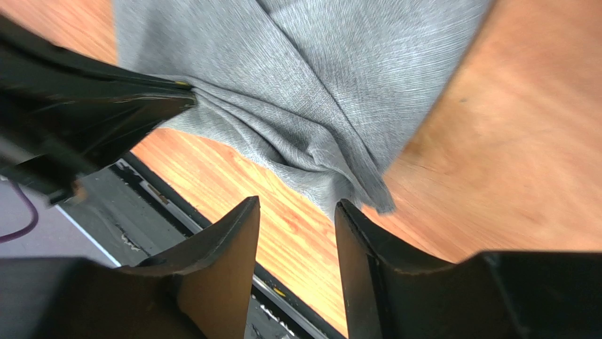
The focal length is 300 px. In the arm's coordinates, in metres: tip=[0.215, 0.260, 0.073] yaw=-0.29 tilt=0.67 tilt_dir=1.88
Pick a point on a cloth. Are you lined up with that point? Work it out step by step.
Cloth: pixel (318, 74)
Spot straight below the gripper: (326, 173)
Gap right in the picture ≈ -0.011 m
Gap up in the picture ≈ 0.058 m
Picture right, in the arm's axes = (cos(yaw), sin(yaw)) = (cos(-0.29), sin(-0.29)) = (0.958, -0.286)
Picture up, in the arm's axes = (-sin(yaw), cos(yaw)) = (0.286, 0.958)
Move = gap right × picture right + gap up × picture up = -0.011 × (0.958, -0.286) + 0.058 × (0.286, 0.958) = (0.006, 0.059) m
Goal = tip + move = (0.215, 0.260) + (0.006, 0.059) = (0.221, 0.319) m
Length of the move = √(0.006² + 0.059²) = 0.059 m
Lined up (within 0.02 m)? 0.059 ≥ 0.02, so no
